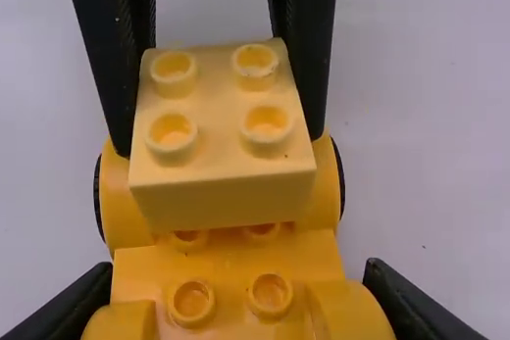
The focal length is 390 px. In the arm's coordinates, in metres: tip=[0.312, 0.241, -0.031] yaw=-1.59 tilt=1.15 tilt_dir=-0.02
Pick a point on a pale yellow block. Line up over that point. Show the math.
Pale yellow block: at (221, 122)
Spot straight below the gripper: (239, 282)
Error right in the picture: about -0.002 m
Error up in the picture: about 0.017 m
Picture right, in the arm's axes = (cos(yaw), sin(yaw)) = (cos(-1.59), sin(-1.59)) = (-0.019, -1.000)
Picture up, in the arm's axes = (-sin(yaw), cos(yaw)) = (1.000, -0.019)
Move = error right * picture right + error up * picture up = -0.002 * (-0.019, -1.000) + 0.017 * (1.000, -0.019) = (0.017, 0.002) m
New position = tip + move = (0.312, 0.241) + (0.017, 0.002) = (0.329, 0.243) m
Distance to move = sqrt(0.017^2 + 0.002^2) = 0.017 m
Lined up before the move (within 0.02 m)? 0.017 < 0.02, so yes
